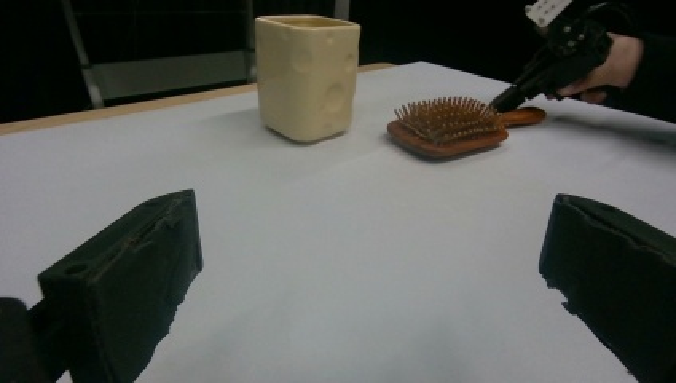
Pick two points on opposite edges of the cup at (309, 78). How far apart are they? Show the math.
Physical size ≈ 9.9 cm
Opposite edges: (257, 78), (354, 78)
Size in the image = 354 - 257 = 97 px
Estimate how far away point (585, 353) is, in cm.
17.4
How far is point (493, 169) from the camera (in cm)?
33.9
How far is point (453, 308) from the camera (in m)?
0.193
